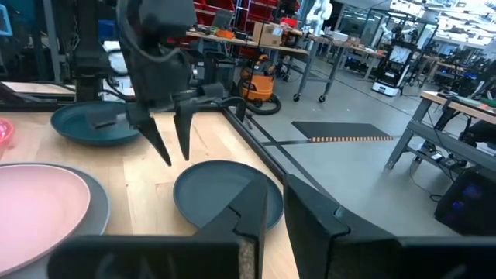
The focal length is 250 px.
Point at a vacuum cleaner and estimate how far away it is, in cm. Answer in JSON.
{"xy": [257, 74], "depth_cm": 311.8}
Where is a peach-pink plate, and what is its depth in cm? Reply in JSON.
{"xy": [43, 191], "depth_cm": 37.2}
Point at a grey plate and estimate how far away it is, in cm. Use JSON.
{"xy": [91, 225], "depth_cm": 33.6}
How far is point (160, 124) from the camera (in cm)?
63.6
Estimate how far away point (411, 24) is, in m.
4.987
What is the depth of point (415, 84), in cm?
534.2
